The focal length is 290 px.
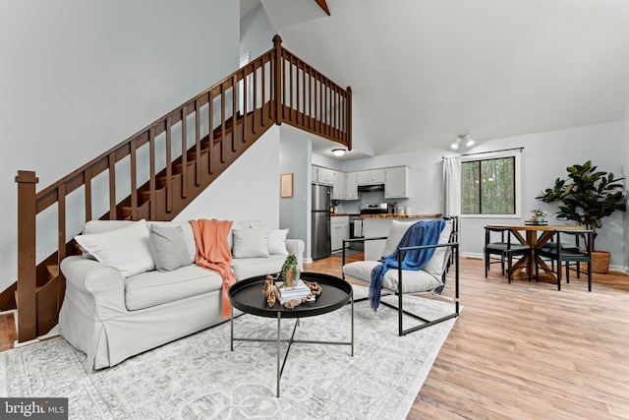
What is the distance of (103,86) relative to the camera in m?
3.42

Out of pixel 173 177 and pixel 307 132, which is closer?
pixel 173 177

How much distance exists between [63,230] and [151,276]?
0.96 metres

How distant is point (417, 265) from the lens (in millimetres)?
2623

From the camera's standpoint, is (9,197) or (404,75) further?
(404,75)

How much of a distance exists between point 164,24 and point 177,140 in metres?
1.56

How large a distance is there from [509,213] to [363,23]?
4.37 meters

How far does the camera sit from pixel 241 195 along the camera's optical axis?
3.86 meters

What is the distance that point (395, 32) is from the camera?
4.59m

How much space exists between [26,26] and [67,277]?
2.78 meters

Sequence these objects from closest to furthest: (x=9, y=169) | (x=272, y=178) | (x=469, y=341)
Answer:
(x=469, y=341)
(x=9, y=169)
(x=272, y=178)

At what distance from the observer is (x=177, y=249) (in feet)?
7.97

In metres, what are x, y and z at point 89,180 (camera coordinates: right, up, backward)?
(-1.99, 0.26, -2.55)

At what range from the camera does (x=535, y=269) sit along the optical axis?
4105mm

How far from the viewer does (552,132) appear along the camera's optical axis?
16.8ft

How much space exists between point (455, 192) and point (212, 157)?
190 inches

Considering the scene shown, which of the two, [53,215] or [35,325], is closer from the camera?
[35,325]

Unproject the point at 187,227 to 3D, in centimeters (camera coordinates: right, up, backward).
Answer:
(-126, -17, -285)

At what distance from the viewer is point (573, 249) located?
155 inches

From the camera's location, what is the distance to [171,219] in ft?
10.3

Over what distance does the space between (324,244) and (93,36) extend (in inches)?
184

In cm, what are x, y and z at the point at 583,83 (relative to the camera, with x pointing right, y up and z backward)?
(406, 192, -436)

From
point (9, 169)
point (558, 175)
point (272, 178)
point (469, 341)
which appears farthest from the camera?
point (558, 175)
